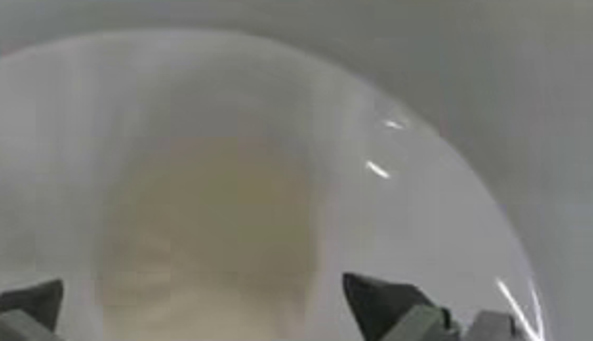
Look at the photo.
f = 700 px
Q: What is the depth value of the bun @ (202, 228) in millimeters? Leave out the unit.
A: 250
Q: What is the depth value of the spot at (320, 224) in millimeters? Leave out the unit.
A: 266
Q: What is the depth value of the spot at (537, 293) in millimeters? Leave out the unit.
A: 286
